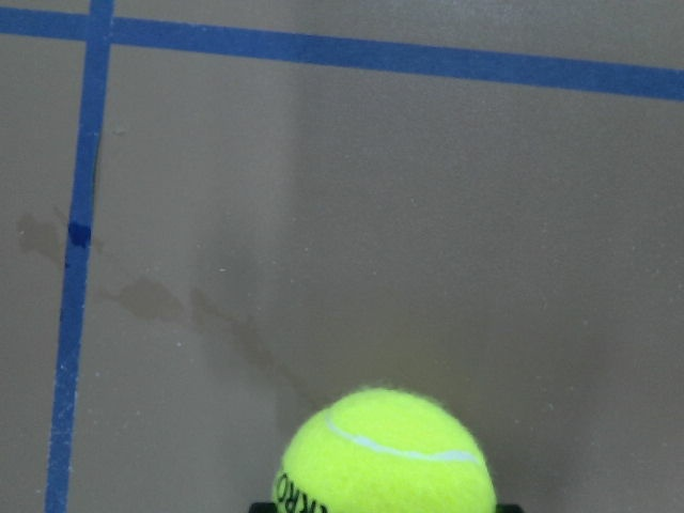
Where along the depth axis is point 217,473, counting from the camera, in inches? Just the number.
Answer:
7.8
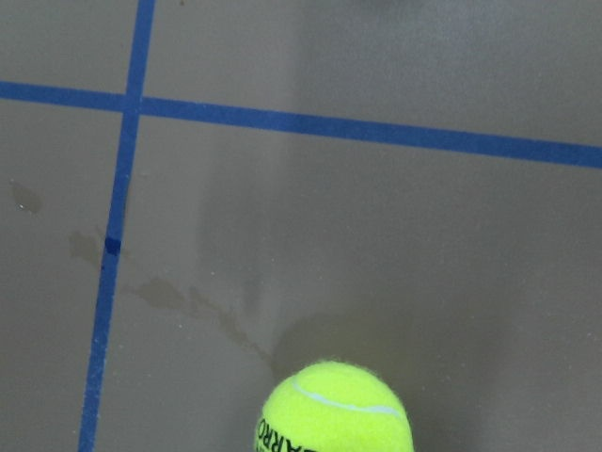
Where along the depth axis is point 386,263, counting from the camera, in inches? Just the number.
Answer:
8.7
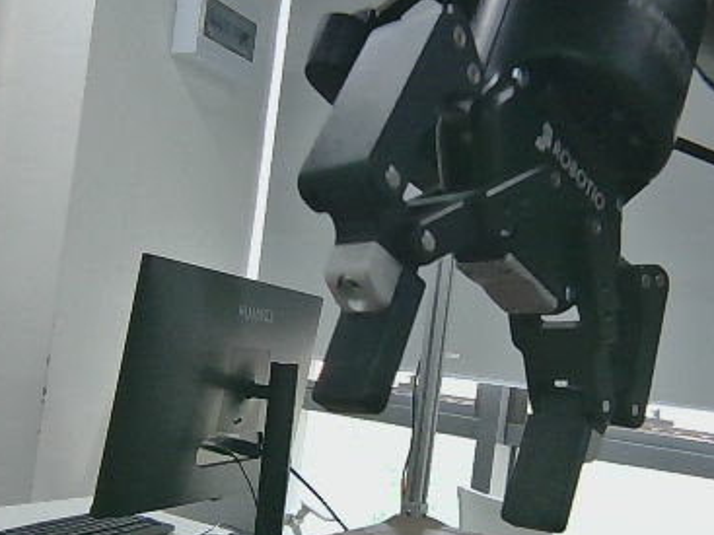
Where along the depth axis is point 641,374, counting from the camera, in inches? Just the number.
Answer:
11.1
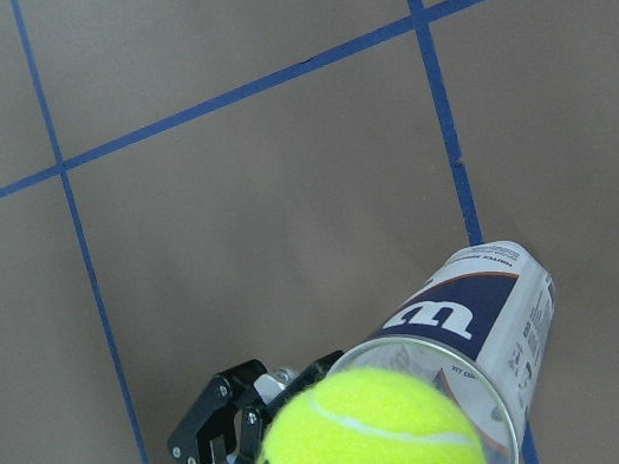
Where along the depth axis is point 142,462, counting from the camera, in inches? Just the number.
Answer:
23.4
